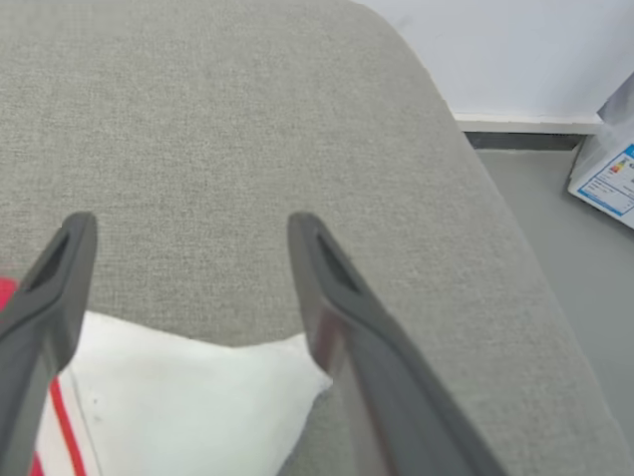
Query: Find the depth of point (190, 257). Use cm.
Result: 21.8 centimeters
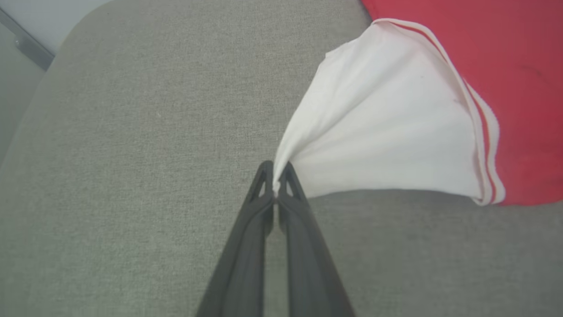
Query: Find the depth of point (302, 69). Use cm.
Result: 21.3 centimeters
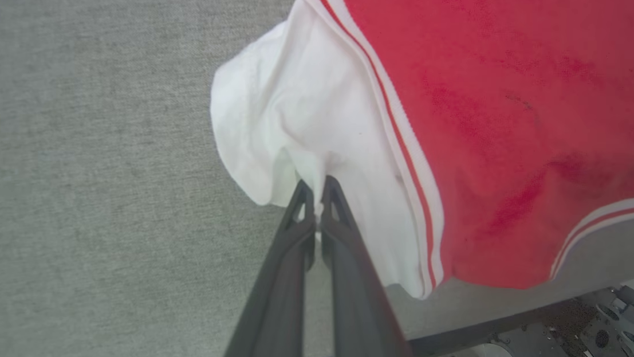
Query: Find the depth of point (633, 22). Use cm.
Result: 14.4 centimeters
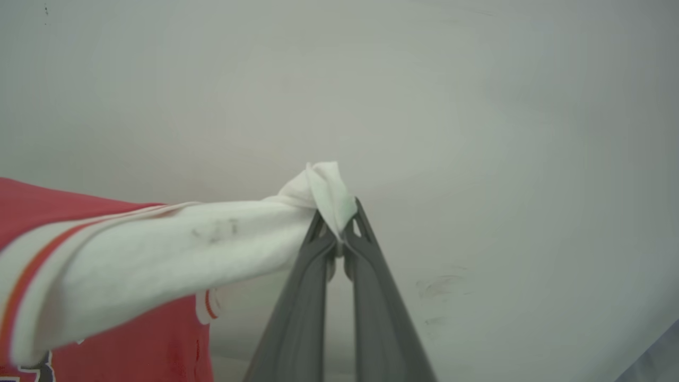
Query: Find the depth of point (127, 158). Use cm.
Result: 40.5 centimeters
